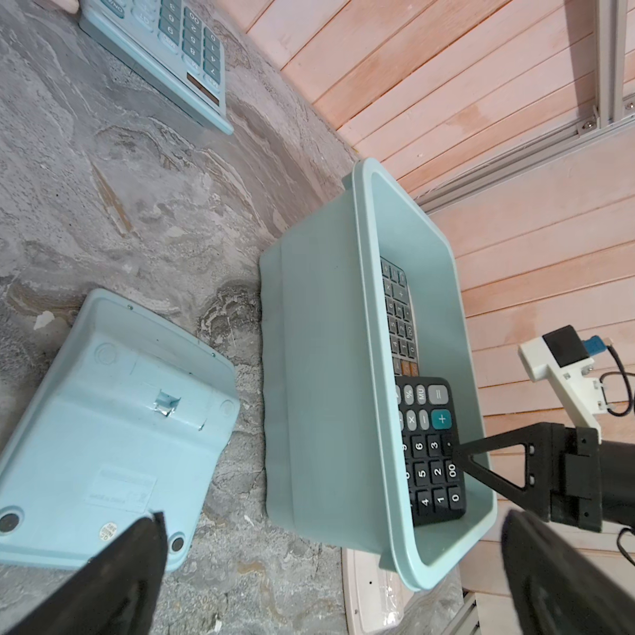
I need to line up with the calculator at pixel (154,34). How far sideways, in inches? About 5.7 inches to the left.
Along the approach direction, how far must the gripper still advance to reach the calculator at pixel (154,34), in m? About 0.293 meters along the axis.
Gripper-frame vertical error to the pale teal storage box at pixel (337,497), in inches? It's 4.6 inches down.
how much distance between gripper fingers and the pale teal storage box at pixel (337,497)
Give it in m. 0.156 meters.
